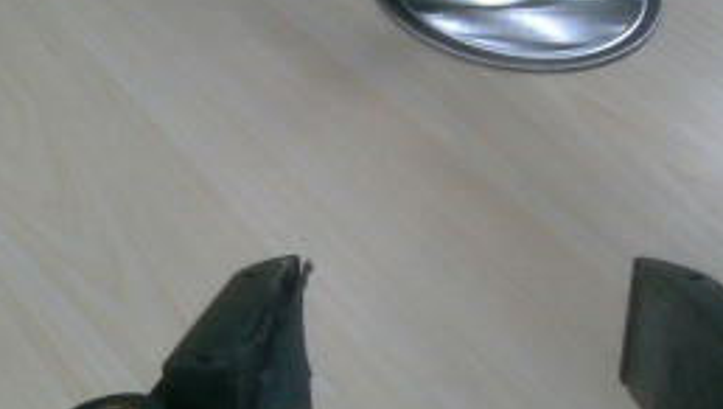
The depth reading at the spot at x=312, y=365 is 18.7 centimeters.
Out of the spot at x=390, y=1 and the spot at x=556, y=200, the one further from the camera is the spot at x=390, y=1.
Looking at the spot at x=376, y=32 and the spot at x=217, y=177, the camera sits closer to the spot at x=217, y=177.
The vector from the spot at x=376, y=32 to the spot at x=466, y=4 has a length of 4.4 centimeters.
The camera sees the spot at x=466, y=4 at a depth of 28.6 centimeters.
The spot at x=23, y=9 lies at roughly 29.4 centimeters from the camera.
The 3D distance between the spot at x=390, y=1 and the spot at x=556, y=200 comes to 13.0 centimeters.
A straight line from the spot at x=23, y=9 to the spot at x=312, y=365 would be 22.1 centimeters long.
